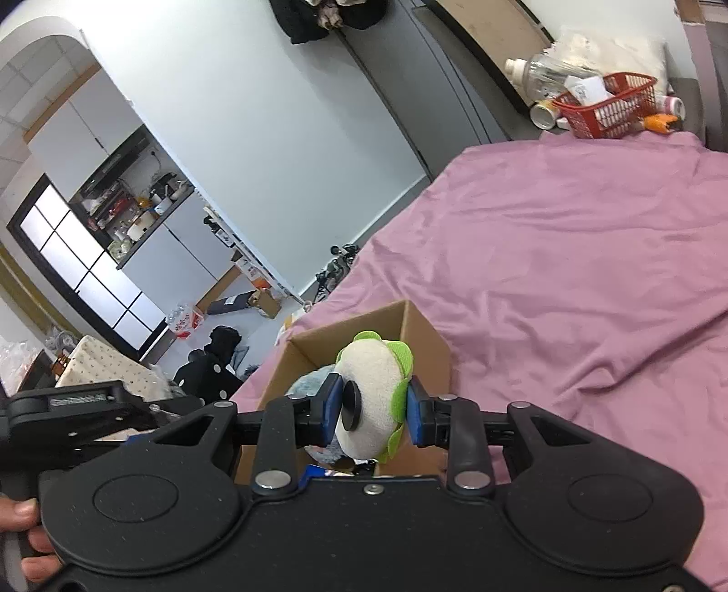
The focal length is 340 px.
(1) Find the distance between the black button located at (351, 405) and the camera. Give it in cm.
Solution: I'd say 13.0 cm.
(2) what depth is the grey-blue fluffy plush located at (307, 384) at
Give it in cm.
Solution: 31.4 cm or so.
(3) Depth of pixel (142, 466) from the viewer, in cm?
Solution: Somewhere near 5.1 cm.
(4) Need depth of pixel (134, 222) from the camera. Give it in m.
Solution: The camera is 2.042 m from pixel (134, 222).
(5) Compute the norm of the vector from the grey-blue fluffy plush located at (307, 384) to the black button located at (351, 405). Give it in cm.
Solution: Just about 19.6 cm.
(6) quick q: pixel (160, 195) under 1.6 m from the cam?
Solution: no
